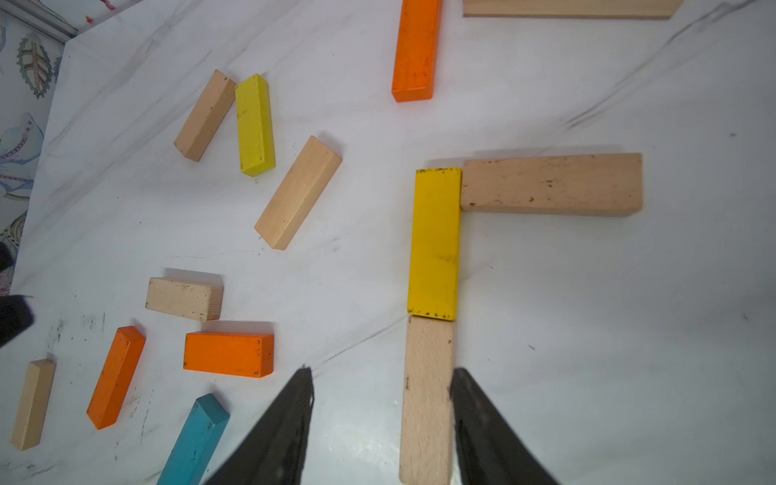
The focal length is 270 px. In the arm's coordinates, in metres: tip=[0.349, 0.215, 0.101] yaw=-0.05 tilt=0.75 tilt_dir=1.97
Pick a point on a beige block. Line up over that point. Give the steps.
Beige block: pixel (176, 297)
Spot straight below the gripper: (426, 347)
Gap right in the picture ≈ -0.233 m
Gap up in the picture ≈ 0.023 m
Picture right, in the arm's axes = (cos(yaw), sin(yaw)) = (cos(-0.05), sin(-0.05)) = (0.999, -0.050)
Picture up, in the arm's axes = (-sin(yaw), cos(yaw)) = (0.050, 0.999)
Move = gap right * picture right + gap up * picture up = -0.233 * (0.999, -0.050) + 0.023 * (0.050, 0.999) = (-0.232, 0.035) m
New position = tip + move = (0.349, 0.215) + (-0.232, 0.035) = (0.117, 0.250) m
Length of the move = sqrt((-0.232)^2 + 0.035^2) = 0.235 m
Lined up already (within 0.02 m)? 0.235 >= 0.02, so no
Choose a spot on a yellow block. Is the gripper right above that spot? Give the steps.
Yellow block: pixel (432, 298)
Spot straight below the gripper: (426, 347)
Gap right in the picture ≈ 0.005 m
Gap up in the picture ≈ 0.027 m
Picture right, in the arm's axes = (cos(yaw), sin(yaw)) = (cos(-0.05), sin(-0.05)) = (0.999, -0.050)
Picture up, in the arm's axes = (-sin(yaw), cos(yaw)) = (0.050, 0.999)
Move = gap right * picture right + gap up * picture up = 0.005 * (0.999, -0.050) + 0.027 * (0.050, 0.999) = (0.006, 0.027) m
New position = tip + move = (0.349, 0.215) + (0.006, 0.027) = (0.355, 0.242) m
Length of the move = sqrt(0.006^2 + 0.027^2) = 0.028 m
Lined up (within 0.02 m)? 0.028 >= 0.02, so no
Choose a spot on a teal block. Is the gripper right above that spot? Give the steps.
Teal block: pixel (197, 438)
Spot straight below the gripper: (426, 347)
Gap right in the picture ≈ -0.186 m
Gap up in the picture ≈ -0.079 m
Picture right, in the arm's axes = (cos(yaw), sin(yaw)) = (cos(-0.05), sin(-0.05)) = (0.999, -0.050)
Picture up, in the arm's axes = (-sin(yaw), cos(yaw)) = (0.050, 0.999)
Move = gap right * picture right + gap up * picture up = -0.186 * (0.999, -0.050) + (-0.079) * (0.050, 0.999) = (-0.190, -0.070) m
New position = tip + move = (0.349, 0.215) + (-0.190, -0.070) = (0.159, 0.145) m
Length of the move = sqrt((-0.190)^2 + (-0.070)^2) = 0.202 m
Lined up (within 0.02 m)? 0.202 >= 0.02, so no
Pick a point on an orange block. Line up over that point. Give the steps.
Orange block: pixel (125, 351)
Spot straight below the gripper: (426, 347)
Gap right in the picture ≈ -0.301 m
Gap up in the picture ≈ -0.026 m
Picture right, in the arm's axes = (cos(yaw), sin(yaw)) = (cos(-0.05), sin(-0.05)) = (0.999, -0.050)
Picture up, in the arm's axes = (-sin(yaw), cos(yaw)) = (0.050, 0.999)
Move = gap right * picture right + gap up * picture up = -0.301 * (0.999, -0.050) + (-0.026) * (0.050, 0.999) = (-0.302, -0.011) m
New position = tip + move = (0.349, 0.215) + (-0.302, -0.011) = (0.047, 0.204) m
Length of the move = sqrt((-0.302)^2 + (-0.011)^2) = 0.302 m
Lined up already (within 0.02 m)? 0.302 >= 0.02, so no
